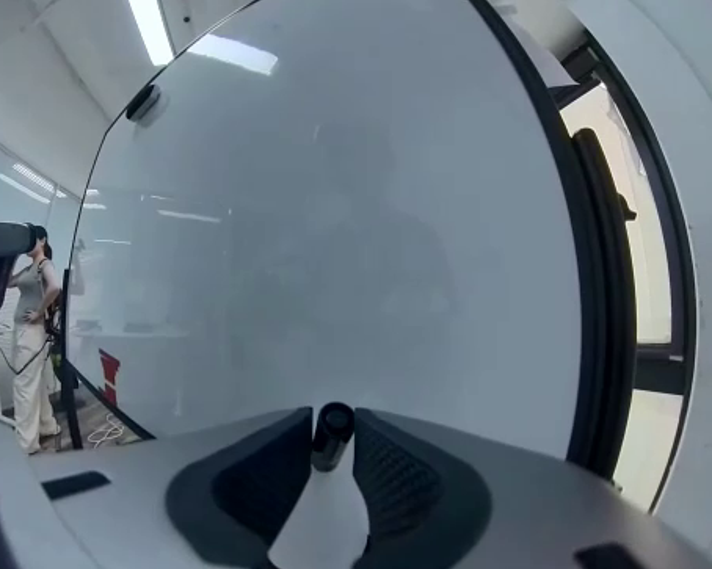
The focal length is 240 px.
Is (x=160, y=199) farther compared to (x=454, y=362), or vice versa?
(x=160, y=199)

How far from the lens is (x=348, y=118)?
7.70 inches

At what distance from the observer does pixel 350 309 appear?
175 millimetres

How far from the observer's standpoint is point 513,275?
143mm

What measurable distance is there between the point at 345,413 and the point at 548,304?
142 millimetres

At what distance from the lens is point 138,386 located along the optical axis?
26.3cm

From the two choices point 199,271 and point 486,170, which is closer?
point 486,170

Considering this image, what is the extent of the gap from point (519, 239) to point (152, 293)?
417mm

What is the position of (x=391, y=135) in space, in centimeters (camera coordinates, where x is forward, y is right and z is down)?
(18.1, 3.1, -12.4)

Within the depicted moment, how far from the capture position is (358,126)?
0.19m

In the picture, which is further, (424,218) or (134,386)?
(134,386)

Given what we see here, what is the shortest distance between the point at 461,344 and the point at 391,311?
52 mm

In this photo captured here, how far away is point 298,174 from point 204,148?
185 mm

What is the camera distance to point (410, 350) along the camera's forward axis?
158 millimetres

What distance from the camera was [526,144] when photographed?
0.15 meters

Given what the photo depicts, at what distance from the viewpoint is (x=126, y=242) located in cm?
31.5

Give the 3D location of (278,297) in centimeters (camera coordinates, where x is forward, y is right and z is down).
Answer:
(19.7, -6.7, 1.1)

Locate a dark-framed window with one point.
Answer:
(651, 256)
